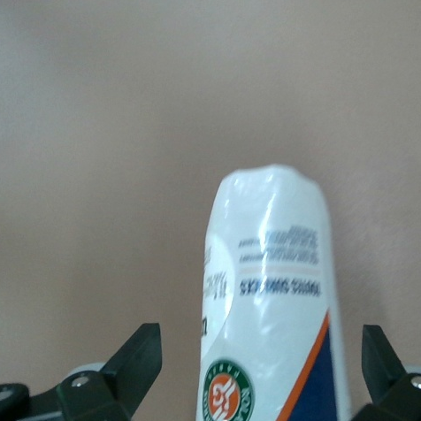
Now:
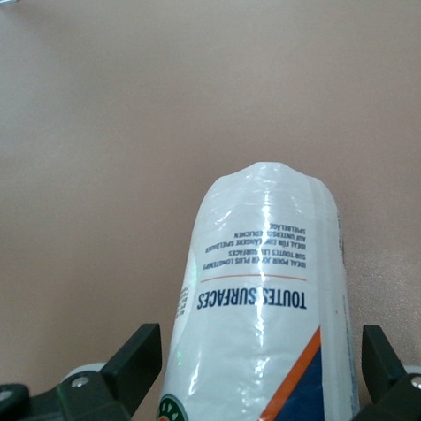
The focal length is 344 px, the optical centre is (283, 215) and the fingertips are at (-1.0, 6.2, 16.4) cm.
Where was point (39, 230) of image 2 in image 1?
[35, 217]
